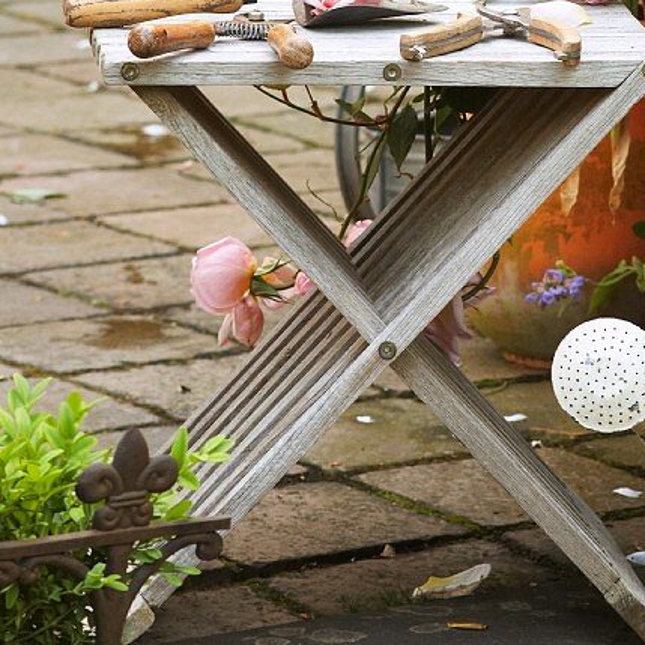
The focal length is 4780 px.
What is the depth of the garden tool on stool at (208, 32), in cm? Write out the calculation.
Edges: (127, 37), (313, 50)
Actual span parallel to the image plane ~ 16.5 cm
Span in the image = sqrt((313 - 127)**2 + (50 - 37)**2) = 186 px
Distance from the camera = focal length * actual span / span in the image = 4780 * 16.5 / 186 = 424.0 cm
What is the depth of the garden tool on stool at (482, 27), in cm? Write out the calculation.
Edges: (400, 36), (582, 39)
Actual span parallel to the image plane ~ 16.8 cm
Span in the image = sqrt((582 - 400)**2 + (39 - 36)**2) = 182 px
Distance from the camera = focal length * actual span / span in the image = 4780 * 16.8 / 182 = 441.2 cm
